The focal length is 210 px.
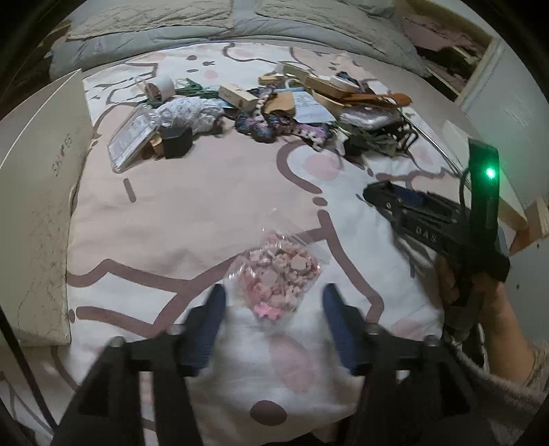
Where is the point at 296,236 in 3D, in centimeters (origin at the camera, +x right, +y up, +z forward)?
(1.9, 0.0, 17.0)

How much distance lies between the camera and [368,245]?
177 mm

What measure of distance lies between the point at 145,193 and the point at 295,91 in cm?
26.2

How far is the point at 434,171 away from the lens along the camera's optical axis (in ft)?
0.883

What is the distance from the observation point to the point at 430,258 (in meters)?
0.181

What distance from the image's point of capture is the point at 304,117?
0.768ft

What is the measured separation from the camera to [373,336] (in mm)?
73

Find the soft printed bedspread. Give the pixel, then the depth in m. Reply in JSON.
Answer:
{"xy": [206, 206], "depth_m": 0.172}

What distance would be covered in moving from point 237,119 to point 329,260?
7.44 inches

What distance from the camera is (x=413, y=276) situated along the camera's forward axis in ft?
0.548

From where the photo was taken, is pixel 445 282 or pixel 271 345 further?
pixel 445 282

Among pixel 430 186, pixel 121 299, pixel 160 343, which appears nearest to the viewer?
pixel 160 343

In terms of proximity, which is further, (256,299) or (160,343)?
(256,299)

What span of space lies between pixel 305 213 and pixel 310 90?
0.751 ft

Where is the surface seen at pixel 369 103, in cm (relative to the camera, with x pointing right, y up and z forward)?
(13.8, 18.9, 23.6)

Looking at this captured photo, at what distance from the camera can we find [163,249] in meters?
0.149

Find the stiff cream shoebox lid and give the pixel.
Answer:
(38, 206)

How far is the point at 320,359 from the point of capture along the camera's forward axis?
126 millimetres

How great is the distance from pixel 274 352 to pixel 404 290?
12.4 centimetres
